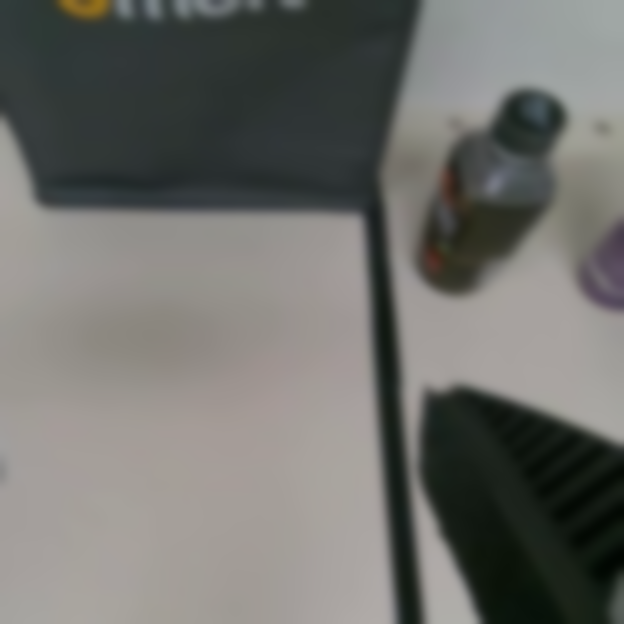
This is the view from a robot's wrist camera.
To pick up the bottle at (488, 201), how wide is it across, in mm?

74 millimeters

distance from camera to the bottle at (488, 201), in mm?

Around 404 millimeters.

